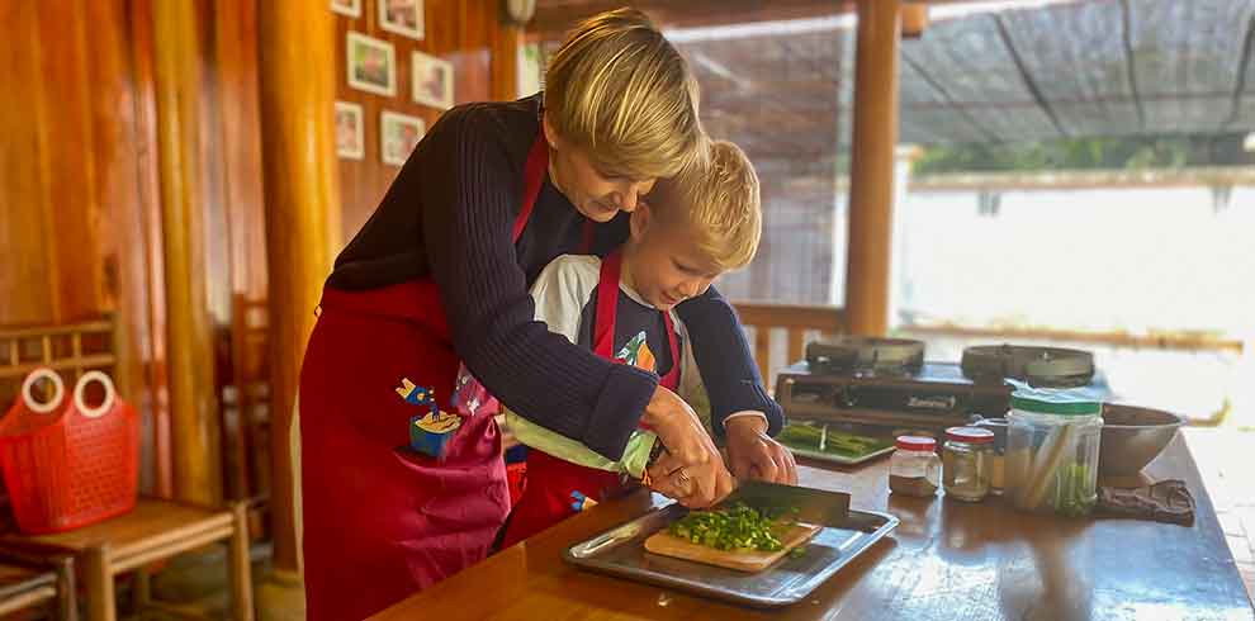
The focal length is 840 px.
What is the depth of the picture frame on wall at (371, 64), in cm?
323.4
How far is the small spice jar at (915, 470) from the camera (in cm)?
114.4
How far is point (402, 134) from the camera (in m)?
3.40
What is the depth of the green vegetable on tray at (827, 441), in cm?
140.7
